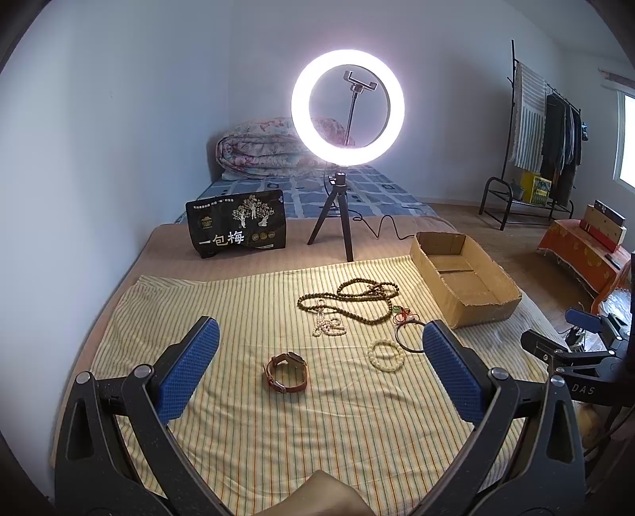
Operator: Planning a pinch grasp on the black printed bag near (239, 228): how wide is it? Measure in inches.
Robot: Just about 4.7 inches.
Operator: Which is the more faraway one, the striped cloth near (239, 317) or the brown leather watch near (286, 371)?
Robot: The striped cloth.
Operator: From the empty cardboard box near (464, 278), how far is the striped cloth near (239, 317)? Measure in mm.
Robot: My estimate is 494 millimeters.
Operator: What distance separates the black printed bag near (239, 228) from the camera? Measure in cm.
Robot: Approximately 55.0 centimeters.
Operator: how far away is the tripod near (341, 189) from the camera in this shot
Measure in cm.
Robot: About 54.4 centimeters from the camera.
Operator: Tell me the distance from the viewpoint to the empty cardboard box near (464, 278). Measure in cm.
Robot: About 49.9 centimeters.
